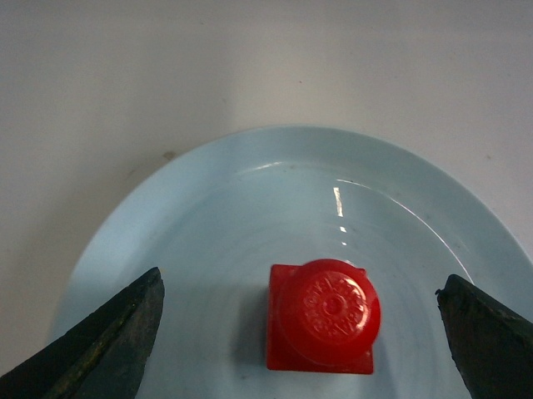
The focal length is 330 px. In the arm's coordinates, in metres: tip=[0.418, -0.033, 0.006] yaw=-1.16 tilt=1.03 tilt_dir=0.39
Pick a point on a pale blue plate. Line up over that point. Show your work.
Pale blue plate: pixel (209, 216)
Spot straight below the gripper: (303, 280)
Gap right in the image ≈ -0.038 m
Gap up in the image ≈ 0.038 m
Image right, in the arm's axes = (cos(yaw), sin(yaw)) = (cos(-1.16), sin(-1.16)) = (0.399, -0.917)
Image up, in the arm's axes = (-sin(yaw), cos(yaw)) = (0.917, 0.399)
Move = gap right × image right + gap up × image up = -0.038 × (0.399, -0.917) + 0.038 × (0.917, 0.399) = (0.020, 0.050) m
Target = tip + move = (0.418, -0.033) + (0.020, 0.050) = (0.438, 0.017) m
Length of the move = √(0.020² + 0.050²) = 0.054 m
Lined up before the move (within 0.02 m)? 0.054 ≥ 0.02, so no
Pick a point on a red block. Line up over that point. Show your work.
Red block: pixel (325, 316)
Spot straight below the gripper: (303, 280)
Gap right in the image ≈ 0.003 m
Gap up in the image ≈ -0.013 m
Image right, in the arm's axes = (cos(yaw), sin(yaw)) = (cos(-1.16), sin(-1.16)) = (0.399, -0.917)
Image up, in the arm's axes = (-sin(yaw), cos(yaw)) = (0.917, 0.399)
Move = gap right × image right + gap up × image up = 0.003 × (0.399, -0.917) + (-0.013) × (0.917, 0.399) = (-0.011, -0.008) m
Target = tip + move = (0.418, -0.033) + (-0.011, -0.008) = (0.407, -0.041) m
Length of the move = √((-0.011)² + (-0.008)²) = 0.014 m
Lined up before the move (within 0.02 m)? 0.014 < 0.02, so yes
